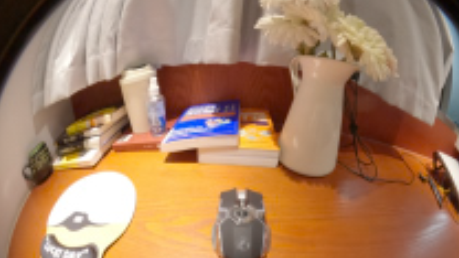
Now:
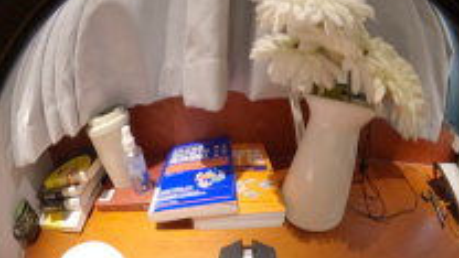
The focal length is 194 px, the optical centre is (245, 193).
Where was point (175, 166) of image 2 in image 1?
[189, 116]
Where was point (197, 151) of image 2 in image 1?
[210, 108]
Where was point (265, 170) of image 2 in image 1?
[267, 125]
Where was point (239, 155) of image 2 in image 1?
[246, 115]
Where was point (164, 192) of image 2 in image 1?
[177, 131]
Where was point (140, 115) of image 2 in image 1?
[165, 76]
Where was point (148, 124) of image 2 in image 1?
[171, 85]
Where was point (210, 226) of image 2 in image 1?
[213, 159]
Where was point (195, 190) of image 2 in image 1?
[203, 128]
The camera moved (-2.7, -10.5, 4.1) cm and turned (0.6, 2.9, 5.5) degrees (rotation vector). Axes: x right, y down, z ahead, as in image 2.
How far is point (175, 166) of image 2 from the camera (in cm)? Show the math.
Match in image 1: (189, 116)
Lens distortion: too large to triangulate
Depth ≈ 36.5 cm
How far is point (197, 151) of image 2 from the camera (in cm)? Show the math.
Match in image 1: (210, 108)
Lens distortion: too large to triangulate
Depth ≈ 39.9 cm
